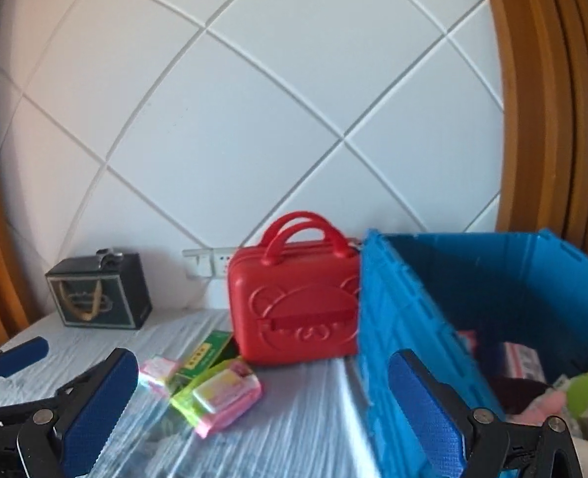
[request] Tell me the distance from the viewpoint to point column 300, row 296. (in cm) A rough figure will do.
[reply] 53 cm
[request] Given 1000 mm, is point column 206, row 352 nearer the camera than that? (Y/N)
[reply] Y
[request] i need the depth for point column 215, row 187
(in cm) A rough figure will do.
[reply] 70 cm
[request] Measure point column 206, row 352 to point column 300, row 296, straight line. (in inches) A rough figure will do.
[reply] 9 in
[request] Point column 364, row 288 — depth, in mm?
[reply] 453 mm
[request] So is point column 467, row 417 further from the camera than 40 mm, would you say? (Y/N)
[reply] Y
